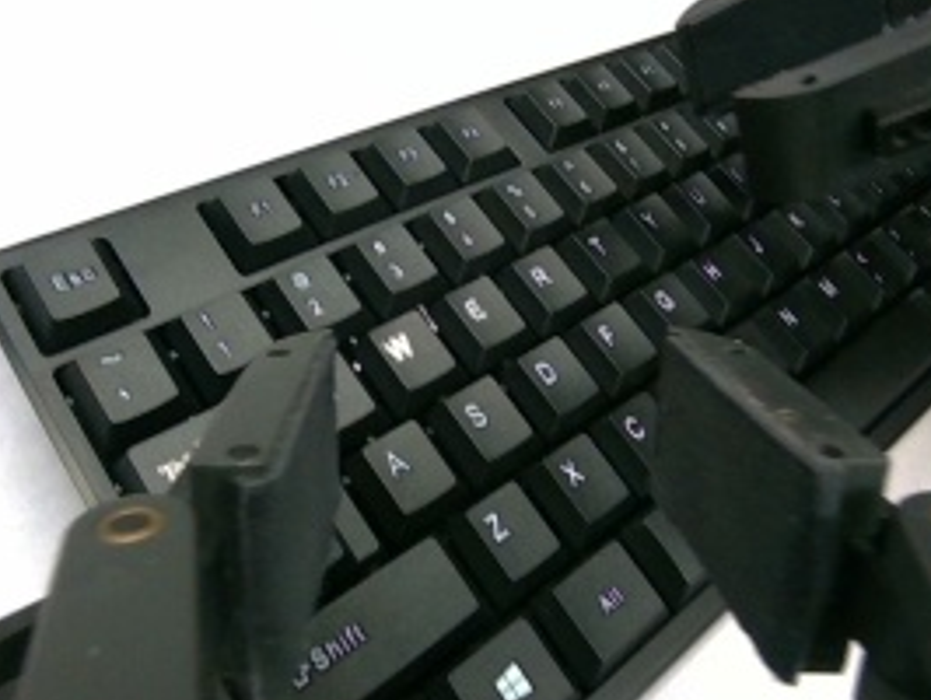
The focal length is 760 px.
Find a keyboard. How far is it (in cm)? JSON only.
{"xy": [526, 225], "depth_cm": 17.0}
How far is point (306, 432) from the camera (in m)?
0.082
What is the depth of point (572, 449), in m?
0.145
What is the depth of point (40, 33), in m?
0.192
